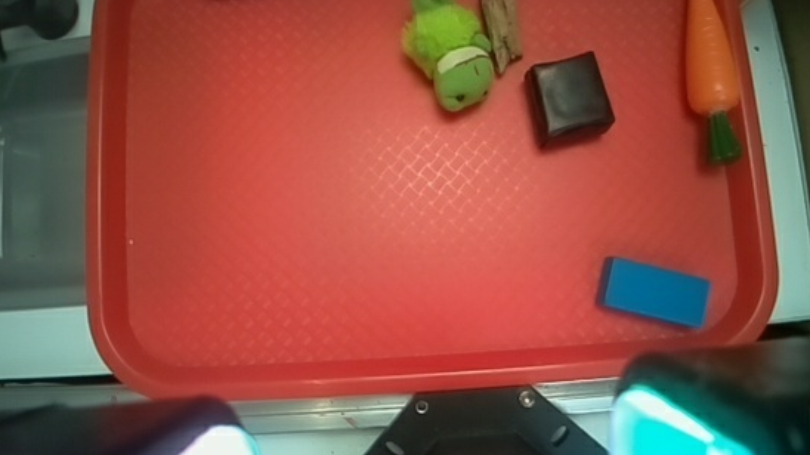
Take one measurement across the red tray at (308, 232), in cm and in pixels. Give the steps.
True size ≈ 41.5 cm
Opposite edges: (88, 170), (758, 123)
Size in the image = √((758 - 88)² + (170 - 123)²) = 672 px
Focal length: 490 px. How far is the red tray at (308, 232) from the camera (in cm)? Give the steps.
Distance from the camera = focal length · true size / size in the image = 490 · 41.5 / 672 = 30.3 cm
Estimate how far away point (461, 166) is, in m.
0.30
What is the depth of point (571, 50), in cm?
30.8
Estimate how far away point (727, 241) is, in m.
0.30
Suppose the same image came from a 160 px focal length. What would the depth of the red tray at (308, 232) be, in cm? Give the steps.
Distance from the camera = focal length · true size / size in the image = 160 · 41.5 / 672 = 9.9 cm
